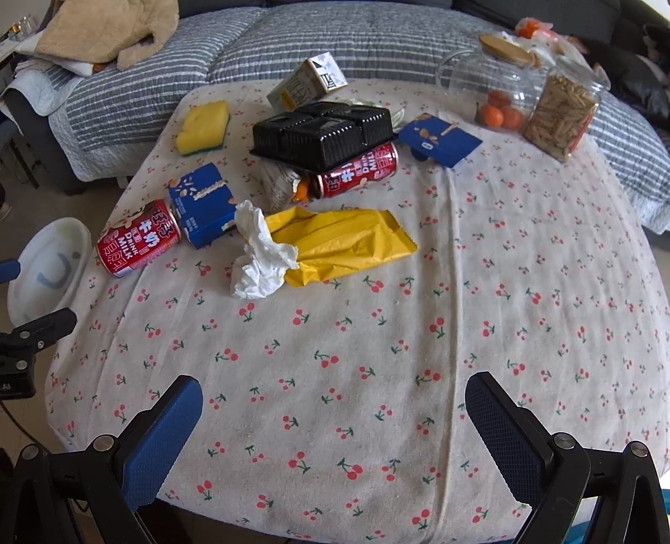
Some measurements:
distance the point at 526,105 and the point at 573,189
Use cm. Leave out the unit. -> 13.9
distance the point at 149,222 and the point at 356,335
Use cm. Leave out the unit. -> 21.6
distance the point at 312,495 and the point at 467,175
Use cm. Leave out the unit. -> 36.0
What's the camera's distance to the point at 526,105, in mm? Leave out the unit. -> 338
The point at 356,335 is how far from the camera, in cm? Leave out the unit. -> 24.9
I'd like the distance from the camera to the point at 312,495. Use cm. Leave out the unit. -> 18.3
